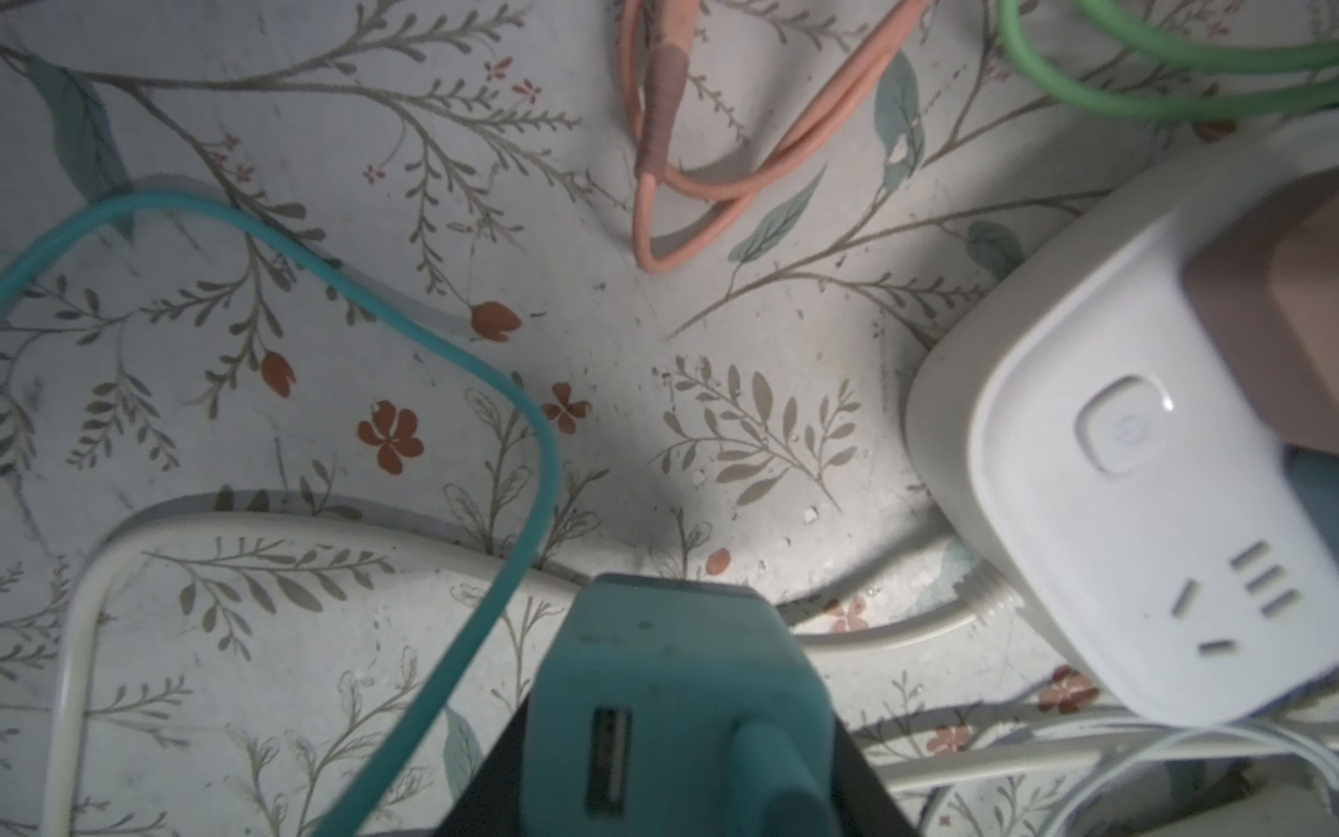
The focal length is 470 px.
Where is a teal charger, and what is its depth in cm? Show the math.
Pixel: (681, 719)
Edges: (528, 705), (830, 705)
Apparent size = 830 - 528 = 302 px
Physical size ≈ 4.0 cm
Distance = focal length × physical size / apparent size = 470 × 4.0 / 302 = 6.2 cm
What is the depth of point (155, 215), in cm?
11.3
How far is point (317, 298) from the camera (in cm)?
11.6
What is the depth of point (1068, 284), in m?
0.089
